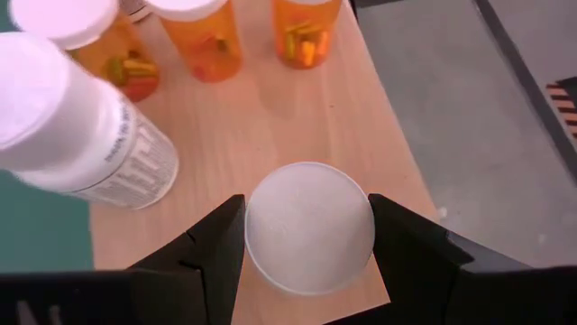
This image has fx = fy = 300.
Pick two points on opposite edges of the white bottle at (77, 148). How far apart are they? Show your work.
Physical size ≈ 4.9 cm
Endpoints: (66, 195), (95, 76)
Size in the image = √((95 − 66)² + (195 − 76)²) = 122 px
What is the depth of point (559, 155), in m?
1.233
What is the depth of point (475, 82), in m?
1.334
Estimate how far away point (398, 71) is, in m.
1.339
